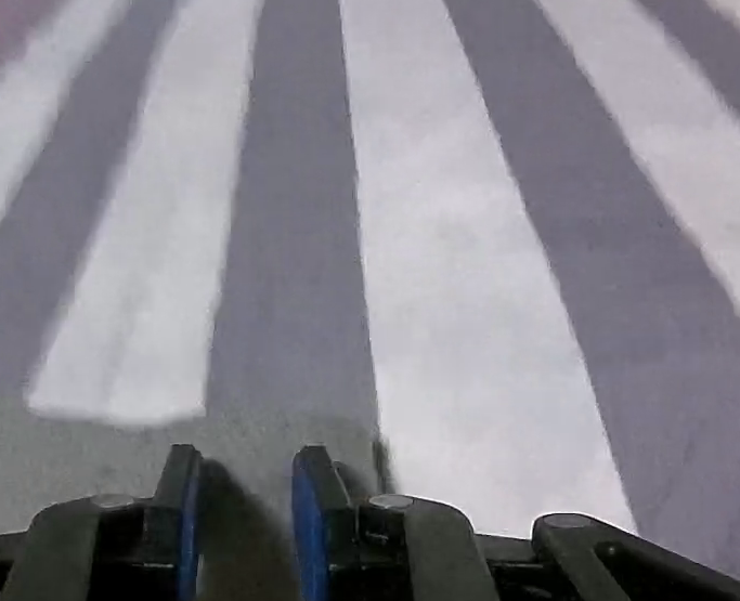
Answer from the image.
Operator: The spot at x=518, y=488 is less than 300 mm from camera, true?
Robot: yes
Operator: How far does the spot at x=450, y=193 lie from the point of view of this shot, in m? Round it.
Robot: roughly 0.27 m
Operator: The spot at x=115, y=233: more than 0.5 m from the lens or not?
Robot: no
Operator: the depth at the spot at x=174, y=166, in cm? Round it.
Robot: roughly 31 cm
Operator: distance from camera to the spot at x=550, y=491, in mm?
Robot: roughly 170 mm
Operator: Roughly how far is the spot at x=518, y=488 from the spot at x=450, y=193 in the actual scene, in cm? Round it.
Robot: roughly 12 cm
